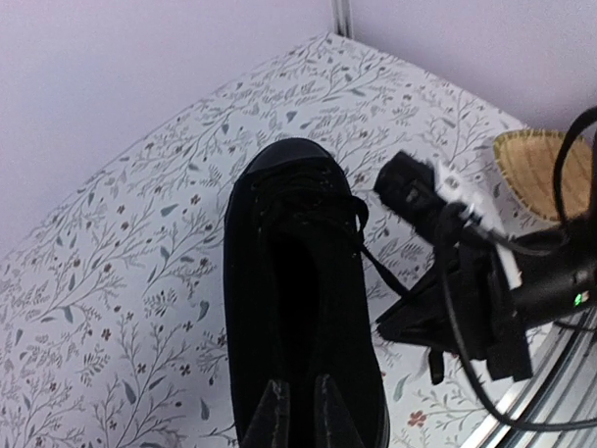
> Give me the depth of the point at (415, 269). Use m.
0.375
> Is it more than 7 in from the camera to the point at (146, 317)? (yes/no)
yes
